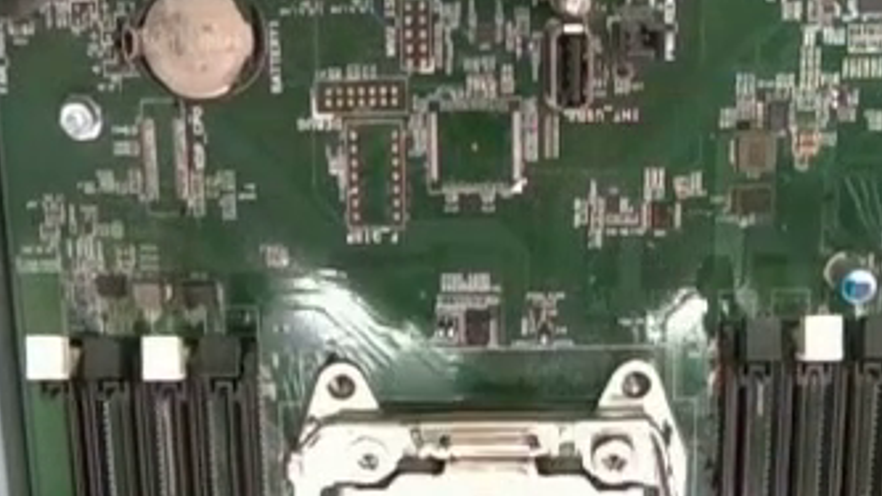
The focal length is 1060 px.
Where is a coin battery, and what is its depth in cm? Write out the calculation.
Pixel: (197, 41)
Edges: (158, 78), (235, 1)
Size in the image = √((235 − 158)² + (78 − 1)²) = 109 px
Physical size ≈ 1.9 cm
Depth = focal length × physical size ÷ size in the image = 1060 × 1.9 ÷ 109 = 18.5 cm
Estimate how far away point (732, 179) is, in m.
0.19
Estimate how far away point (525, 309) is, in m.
0.20
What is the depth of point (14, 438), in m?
0.20
